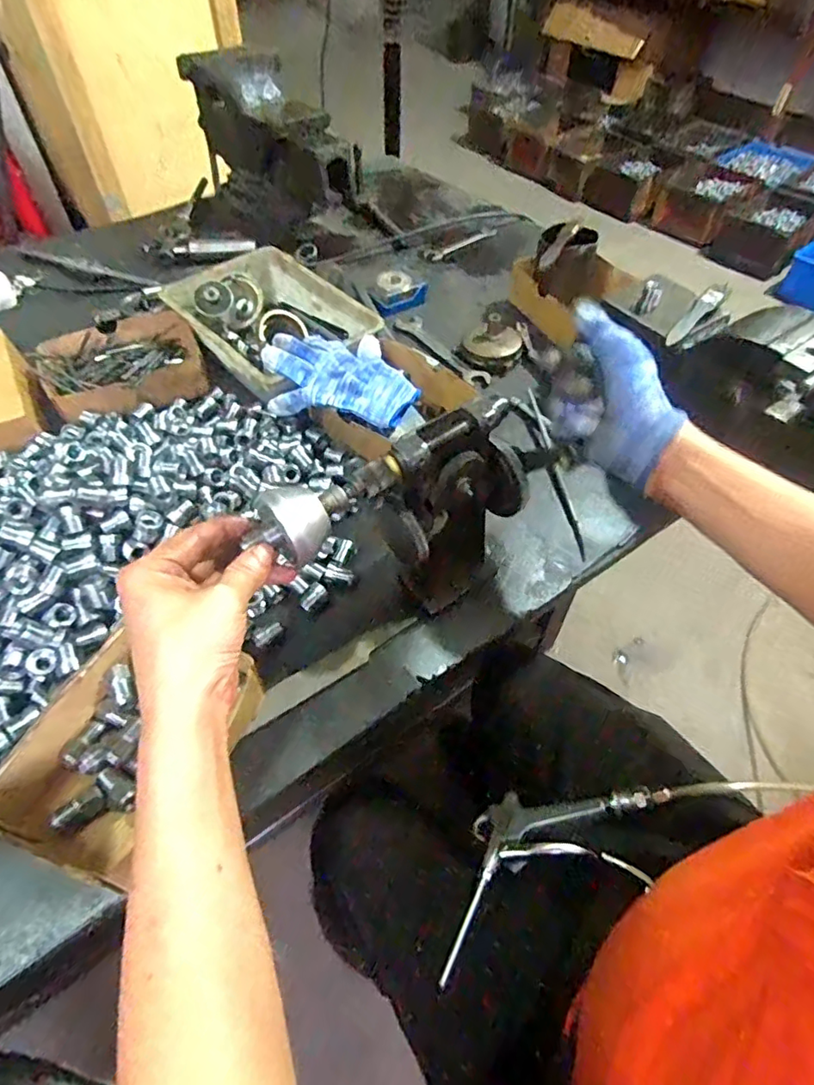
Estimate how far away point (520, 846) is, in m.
0.484
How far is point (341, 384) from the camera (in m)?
0.600
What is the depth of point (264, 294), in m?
0.663
